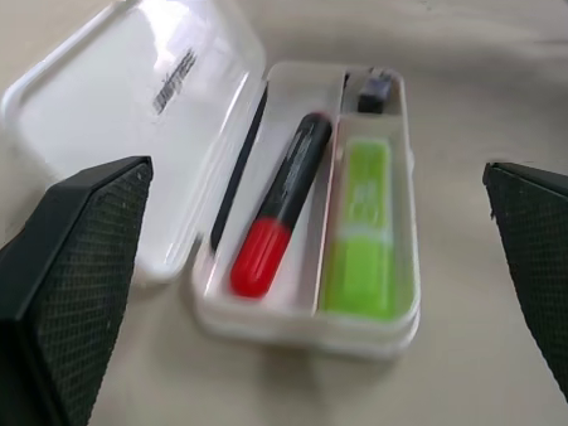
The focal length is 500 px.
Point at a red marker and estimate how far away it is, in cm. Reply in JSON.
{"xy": [260, 256], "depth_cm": 21.3}
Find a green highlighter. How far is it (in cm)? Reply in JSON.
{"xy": [358, 280], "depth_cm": 20.2}
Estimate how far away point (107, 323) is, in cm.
7.7
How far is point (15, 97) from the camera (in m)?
0.171
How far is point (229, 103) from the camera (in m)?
0.294
